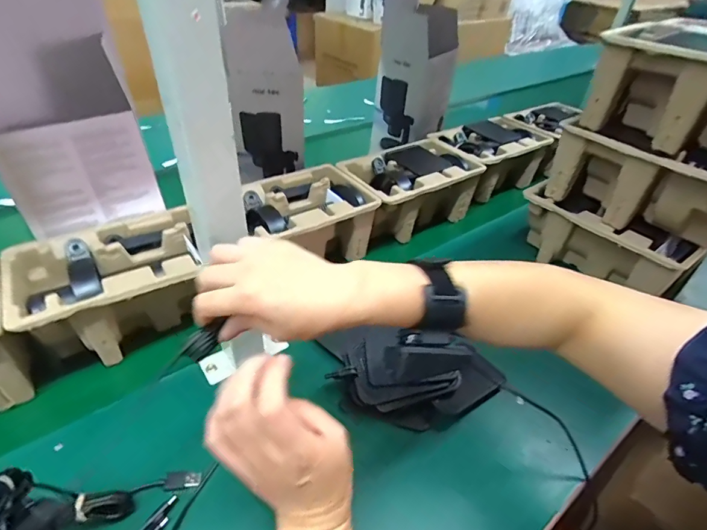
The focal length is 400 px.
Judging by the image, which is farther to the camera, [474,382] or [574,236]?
[574,236]

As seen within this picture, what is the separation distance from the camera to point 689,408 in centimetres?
24.2

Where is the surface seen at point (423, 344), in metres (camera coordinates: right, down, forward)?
(0.056, 0.063, 0.323)

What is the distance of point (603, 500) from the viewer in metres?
0.520

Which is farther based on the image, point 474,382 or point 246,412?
point 474,382

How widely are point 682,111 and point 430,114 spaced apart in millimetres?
470

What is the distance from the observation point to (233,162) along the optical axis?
1.079 feet

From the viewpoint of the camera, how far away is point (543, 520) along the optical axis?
0.396 meters

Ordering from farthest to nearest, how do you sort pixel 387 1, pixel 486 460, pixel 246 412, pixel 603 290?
pixel 387 1
pixel 486 460
pixel 603 290
pixel 246 412

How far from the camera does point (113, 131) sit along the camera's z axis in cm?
46.6

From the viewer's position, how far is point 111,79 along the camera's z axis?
1.530 feet

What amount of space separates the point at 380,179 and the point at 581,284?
0.432 meters

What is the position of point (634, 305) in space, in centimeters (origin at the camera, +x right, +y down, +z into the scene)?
(21.2, 3.0, 30.3)

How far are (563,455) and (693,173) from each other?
1.099 feet

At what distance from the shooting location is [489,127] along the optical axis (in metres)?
0.873

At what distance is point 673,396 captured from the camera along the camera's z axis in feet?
0.806

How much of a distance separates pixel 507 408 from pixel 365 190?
36.1 cm

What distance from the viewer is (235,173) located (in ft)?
1.098

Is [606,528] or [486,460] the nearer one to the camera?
[486,460]

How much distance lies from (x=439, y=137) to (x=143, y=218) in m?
0.556

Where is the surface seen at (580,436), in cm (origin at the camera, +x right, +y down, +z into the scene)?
(25.0, 18.9, 44.4)

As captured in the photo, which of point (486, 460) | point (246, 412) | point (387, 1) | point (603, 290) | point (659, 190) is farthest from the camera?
point (387, 1)

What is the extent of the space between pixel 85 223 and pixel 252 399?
389 mm
